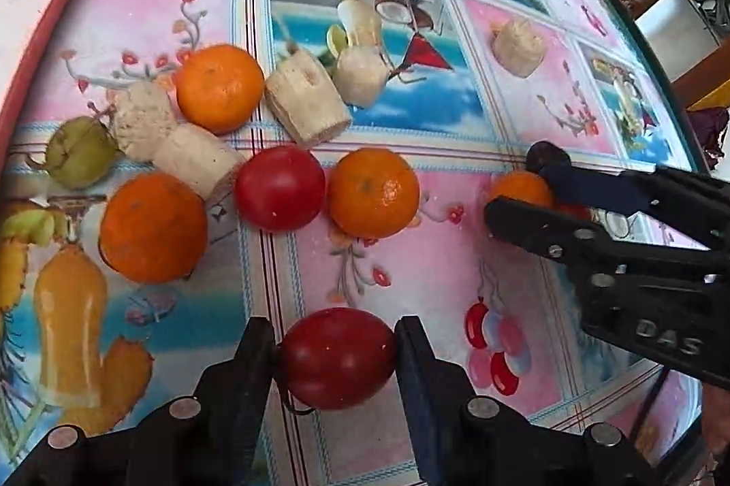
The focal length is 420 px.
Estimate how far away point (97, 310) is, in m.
0.13
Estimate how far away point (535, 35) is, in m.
0.24
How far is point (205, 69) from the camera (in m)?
0.15
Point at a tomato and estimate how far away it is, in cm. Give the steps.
Location: (279, 189)
Edge pixels: (234, 188), (325, 188)
Span in pixels = 325 - 234 = 91 px
Real span ≈ 3.2 cm
Distance = focal length × real span / span in pixels = 420 × 3.2 / 91 = 14.8 cm
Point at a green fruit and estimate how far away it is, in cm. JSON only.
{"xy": [79, 155], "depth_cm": 12.5}
